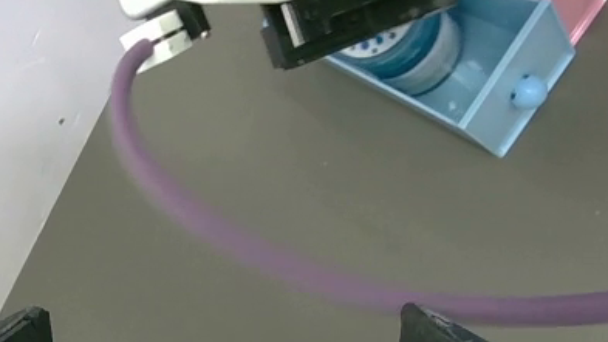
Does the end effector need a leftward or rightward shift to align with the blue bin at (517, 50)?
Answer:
Right for the blue bin at (517, 50).
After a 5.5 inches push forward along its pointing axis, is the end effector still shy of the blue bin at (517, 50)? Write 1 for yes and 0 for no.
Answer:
1
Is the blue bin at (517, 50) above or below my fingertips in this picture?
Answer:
The blue bin at (517, 50) appears above the fingertips in the picture.
